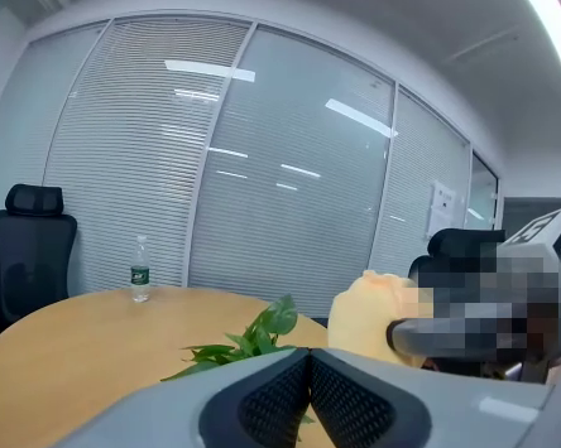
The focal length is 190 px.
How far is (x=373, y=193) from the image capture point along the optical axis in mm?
1175

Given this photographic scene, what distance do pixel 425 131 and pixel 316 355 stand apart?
1.907 metres

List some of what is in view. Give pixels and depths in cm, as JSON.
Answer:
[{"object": "plant", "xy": [248, 342], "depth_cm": 22.3}, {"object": "cloth", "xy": [365, 313], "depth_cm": 13.8}]

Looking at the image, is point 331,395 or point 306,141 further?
point 306,141

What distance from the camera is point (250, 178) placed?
103.2cm

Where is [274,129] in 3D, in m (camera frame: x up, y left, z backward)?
(0.537, 0.041, -1.058)

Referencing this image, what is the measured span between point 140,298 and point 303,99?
4.279ft

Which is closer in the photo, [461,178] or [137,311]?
[137,311]

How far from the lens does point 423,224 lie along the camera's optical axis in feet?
4.168

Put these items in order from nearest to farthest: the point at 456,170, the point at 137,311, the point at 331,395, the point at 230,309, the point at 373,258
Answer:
the point at 331,395
the point at 137,311
the point at 230,309
the point at 373,258
the point at 456,170

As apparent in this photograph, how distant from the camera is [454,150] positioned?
138.5cm

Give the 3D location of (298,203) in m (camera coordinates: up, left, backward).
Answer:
(0.116, -0.102, -1.080)

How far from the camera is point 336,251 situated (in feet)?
3.682

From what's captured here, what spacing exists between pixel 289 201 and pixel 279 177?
0.143 meters

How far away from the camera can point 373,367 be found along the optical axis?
66 mm

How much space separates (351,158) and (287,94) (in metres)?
0.555

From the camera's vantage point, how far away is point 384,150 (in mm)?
1201

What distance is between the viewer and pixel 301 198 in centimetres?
108.3
